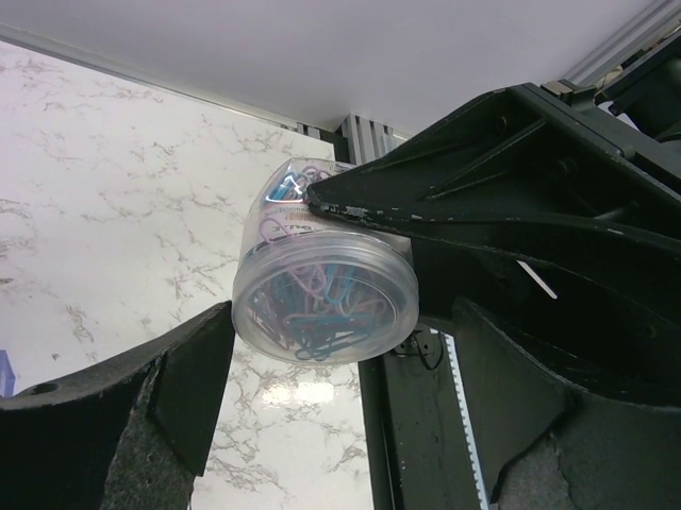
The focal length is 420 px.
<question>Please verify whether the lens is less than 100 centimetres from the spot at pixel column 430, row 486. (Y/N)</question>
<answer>Y</answer>
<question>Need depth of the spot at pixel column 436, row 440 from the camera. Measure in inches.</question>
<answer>Approximately 20.2 inches</answer>
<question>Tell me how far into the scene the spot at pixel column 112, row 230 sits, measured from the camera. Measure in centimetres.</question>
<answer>Approximately 42.6 centimetres</answer>
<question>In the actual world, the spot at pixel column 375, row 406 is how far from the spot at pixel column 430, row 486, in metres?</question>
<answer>Approximately 0.109 metres</answer>
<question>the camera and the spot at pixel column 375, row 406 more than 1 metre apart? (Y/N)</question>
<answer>N</answer>
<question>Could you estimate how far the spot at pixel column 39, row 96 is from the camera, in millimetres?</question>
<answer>Approximately 446 millimetres</answer>
